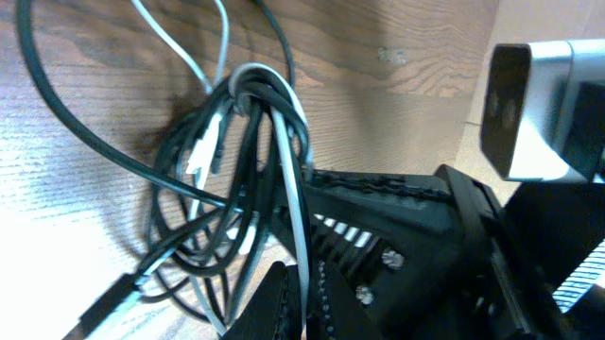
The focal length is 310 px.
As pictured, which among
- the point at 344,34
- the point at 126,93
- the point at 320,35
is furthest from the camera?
the point at 344,34

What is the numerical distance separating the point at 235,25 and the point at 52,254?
184mm

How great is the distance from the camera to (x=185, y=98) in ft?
0.677

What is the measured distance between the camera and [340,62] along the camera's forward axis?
32.4 cm

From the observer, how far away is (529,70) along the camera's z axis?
3.39 inches

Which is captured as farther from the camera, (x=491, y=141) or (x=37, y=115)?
(x=37, y=115)

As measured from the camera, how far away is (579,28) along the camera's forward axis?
64.3 cm

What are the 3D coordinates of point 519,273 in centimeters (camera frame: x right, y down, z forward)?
(6.4, 3.1, 9.1)

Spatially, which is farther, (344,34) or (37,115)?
(344,34)

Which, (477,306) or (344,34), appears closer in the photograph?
(477,306)

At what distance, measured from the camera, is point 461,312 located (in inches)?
3.57

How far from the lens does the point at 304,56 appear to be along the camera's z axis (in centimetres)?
28.0

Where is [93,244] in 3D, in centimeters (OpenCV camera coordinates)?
(-13.1, 4.5, 18.8)

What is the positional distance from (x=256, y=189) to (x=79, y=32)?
0.125 m

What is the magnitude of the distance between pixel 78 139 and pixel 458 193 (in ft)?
0.627

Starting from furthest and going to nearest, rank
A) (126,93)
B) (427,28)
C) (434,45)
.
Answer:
(434,45)
(427,28)
(126,93)

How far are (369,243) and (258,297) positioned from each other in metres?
0.055

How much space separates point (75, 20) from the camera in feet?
0.493

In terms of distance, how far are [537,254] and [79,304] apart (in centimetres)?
24.6

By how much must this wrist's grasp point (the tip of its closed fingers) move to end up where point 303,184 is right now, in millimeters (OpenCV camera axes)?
(1, -28, 22)

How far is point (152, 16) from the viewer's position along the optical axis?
176 mm

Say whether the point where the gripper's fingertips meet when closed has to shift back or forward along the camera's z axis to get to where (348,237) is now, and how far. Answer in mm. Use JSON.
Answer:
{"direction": "forward", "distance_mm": 24}

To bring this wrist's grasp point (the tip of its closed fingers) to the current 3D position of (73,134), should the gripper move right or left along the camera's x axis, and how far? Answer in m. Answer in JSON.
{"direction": "left", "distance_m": 0.123}

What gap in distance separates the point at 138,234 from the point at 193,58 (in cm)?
12.5

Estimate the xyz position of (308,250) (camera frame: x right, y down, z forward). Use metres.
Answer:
(0.001, 0.024, 0.091)

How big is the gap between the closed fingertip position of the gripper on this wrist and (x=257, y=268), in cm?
24.0

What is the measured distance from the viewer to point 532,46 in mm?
88
